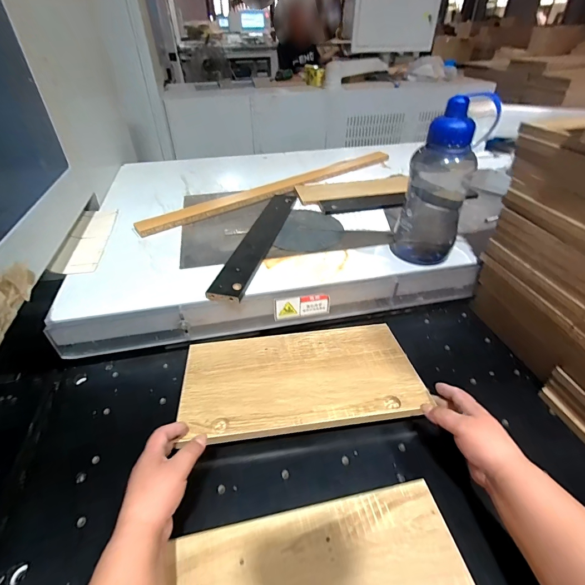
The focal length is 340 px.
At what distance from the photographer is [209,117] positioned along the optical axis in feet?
6.519

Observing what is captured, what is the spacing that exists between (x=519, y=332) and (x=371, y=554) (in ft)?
1.386

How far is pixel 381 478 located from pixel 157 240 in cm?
58.8

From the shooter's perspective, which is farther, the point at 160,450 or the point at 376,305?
the point at 376,305

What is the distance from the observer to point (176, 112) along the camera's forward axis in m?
1.916

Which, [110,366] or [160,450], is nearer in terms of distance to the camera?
[160,450]

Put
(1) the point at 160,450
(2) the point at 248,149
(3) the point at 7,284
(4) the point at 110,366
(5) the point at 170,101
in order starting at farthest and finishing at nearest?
1. (2) the point at 248,149
2. (5) the point at 170,101
3. (4) the point at 110,366
4. (3) the point at 7,284
5. (1) the point at 160,450

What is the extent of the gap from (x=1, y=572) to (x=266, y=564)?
0.298m

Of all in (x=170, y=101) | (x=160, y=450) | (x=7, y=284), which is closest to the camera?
(x=160, y=450)

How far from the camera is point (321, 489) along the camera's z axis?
17.37 inches

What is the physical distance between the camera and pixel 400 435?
0.487 m

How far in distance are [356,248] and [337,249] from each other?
0.037 metres

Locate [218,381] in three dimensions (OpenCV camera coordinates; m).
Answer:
(-0.116, 0.141, 0.539)

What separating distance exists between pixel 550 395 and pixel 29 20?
1109 mm

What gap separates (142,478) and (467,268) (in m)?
0.614

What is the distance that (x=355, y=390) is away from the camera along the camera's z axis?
20.35 inches

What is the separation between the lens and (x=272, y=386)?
0.520 meters

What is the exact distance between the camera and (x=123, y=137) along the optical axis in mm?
1141

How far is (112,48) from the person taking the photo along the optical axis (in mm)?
1454

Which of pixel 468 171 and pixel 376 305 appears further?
pixel 376 305

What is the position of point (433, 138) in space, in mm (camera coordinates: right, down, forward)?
(222, -243, 536)

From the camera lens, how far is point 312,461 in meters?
0.462

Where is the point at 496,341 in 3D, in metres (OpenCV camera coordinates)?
(0.375, 0.091, 0.628)
